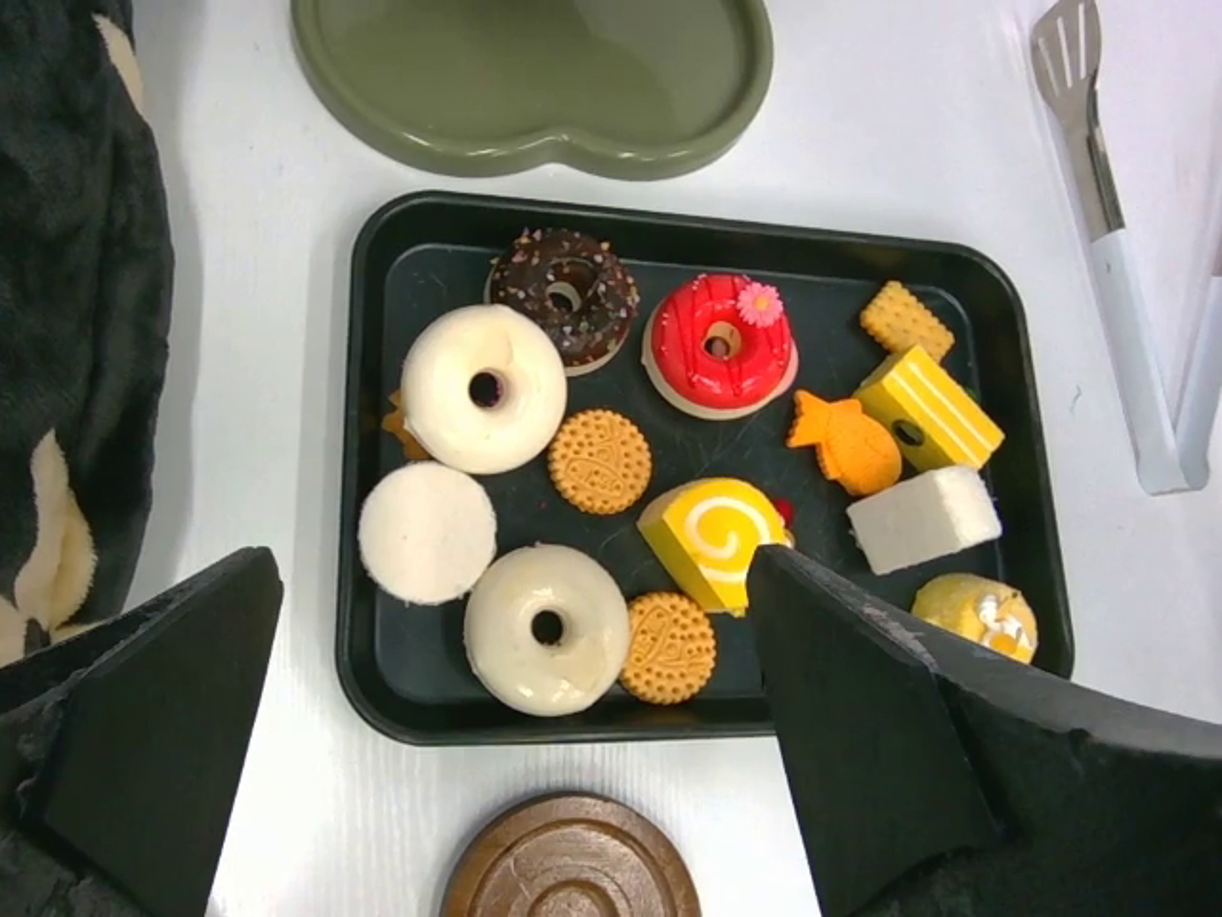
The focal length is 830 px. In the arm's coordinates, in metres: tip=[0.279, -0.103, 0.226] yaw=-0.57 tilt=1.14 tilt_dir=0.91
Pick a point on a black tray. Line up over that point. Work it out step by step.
Black tray: pixel (434, 237)
Spot straight below the gripper: (419, 628)
Offset right in the image ≈ 0.002 m
Offset up in the image ≈ 0.181 m
Image right, in the arm's axes = (cos(yaw), sin(yaw)) = (cos(-0.57), sin(-0.57)) = (0.842, -0.540)
Image up, in the arm's axes = (-sin(yaw), cos(yaw)) = (0.540, 0.842)
Move = offset right × image right + offset up × image up = 0.002 × (0.842, -0.540) + 0.181 × (0.540, 0.842) = (0.099, 0.151) m
Goal = tip + move = (0.279, -0.103) + (0.099, 0.151) = (0.378, 0.048) m
Distance to move = √(0.099² + 0.151²) = 0.181 m
Lined up already (within 0.02 m)? 0.181 ≥ 0.02, so no
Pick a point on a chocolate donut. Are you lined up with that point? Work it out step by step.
Chocolate donut: pixel (558, 277)
Spot straight below the gripper: (419, 628)
Offset right in the image ≈ 0.058 m
Offset up in the image ≈ 0.157 m
Image right, in the arm's axes = (cos(yaw), sin(yaw)) = (cos(-0.57), sin(-0.57)) = (0.842, -0.540)
Image up, in the arm's axes = (-sin(yaw), cos(yaw)) = (0.540, 0.842)
Move = offset right × image right + offset up × image up = 0.058 × (0.842, -0.540) + 0.157 × (0.540, 0.842) = (0.134, 0.101) m
Goal = tip + move = (0.279, -0.103) + (0.134, 0.101) = (0.413, -0.002) m
Distance to move = √(0.134² + 0.101²) = 0.168 m
Lined up (within 0.02 m)? 0.168 ≥ 0.02, so no
